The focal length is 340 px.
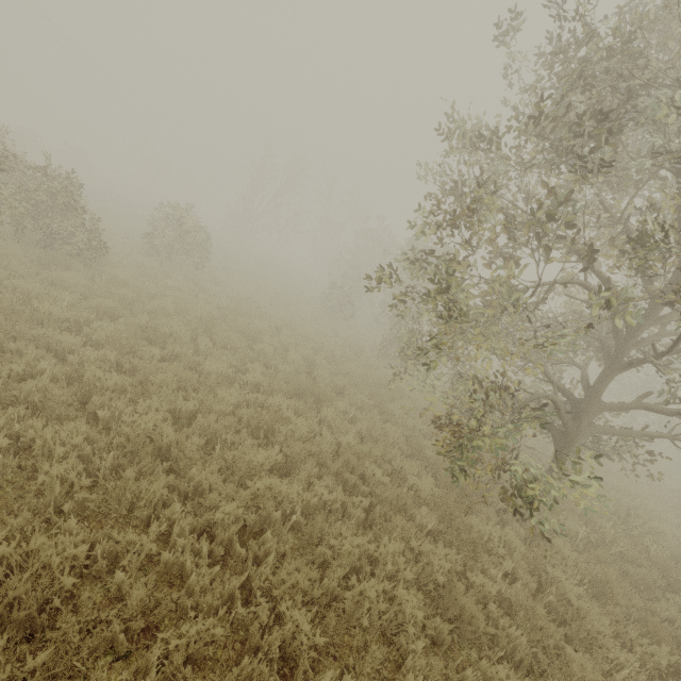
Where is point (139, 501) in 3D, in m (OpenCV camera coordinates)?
(-2.41, 1.93, 4.09)

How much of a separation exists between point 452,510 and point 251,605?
3.88 metres

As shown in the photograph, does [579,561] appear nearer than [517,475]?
No

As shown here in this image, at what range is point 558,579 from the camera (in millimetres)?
5668

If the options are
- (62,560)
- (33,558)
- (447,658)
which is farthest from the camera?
(447,658)

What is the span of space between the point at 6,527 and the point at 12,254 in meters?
7.90

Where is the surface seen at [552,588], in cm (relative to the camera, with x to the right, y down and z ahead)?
(346, 405, 555)

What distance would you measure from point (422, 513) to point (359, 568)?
6.16 feet

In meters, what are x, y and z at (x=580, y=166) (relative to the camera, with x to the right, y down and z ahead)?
(3.09, -2.24, 4.39)

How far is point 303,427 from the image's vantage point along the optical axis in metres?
6.46

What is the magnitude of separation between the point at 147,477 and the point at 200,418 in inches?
69.3

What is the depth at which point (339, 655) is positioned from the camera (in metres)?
3.62

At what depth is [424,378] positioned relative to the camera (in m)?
8.14

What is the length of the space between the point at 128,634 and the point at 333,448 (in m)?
4.05

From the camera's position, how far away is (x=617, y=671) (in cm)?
470

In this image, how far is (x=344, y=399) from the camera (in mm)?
9211

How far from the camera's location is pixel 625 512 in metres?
9.03

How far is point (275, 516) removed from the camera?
15.1 feet

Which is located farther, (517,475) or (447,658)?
(517,475)

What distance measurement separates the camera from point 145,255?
48.9 ft

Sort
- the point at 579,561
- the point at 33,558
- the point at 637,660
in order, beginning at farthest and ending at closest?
the point at 579,561 > the point at 637,660 > the point at 33,558

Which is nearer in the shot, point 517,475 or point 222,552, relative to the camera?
point 222,552

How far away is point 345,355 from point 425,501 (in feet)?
22.1
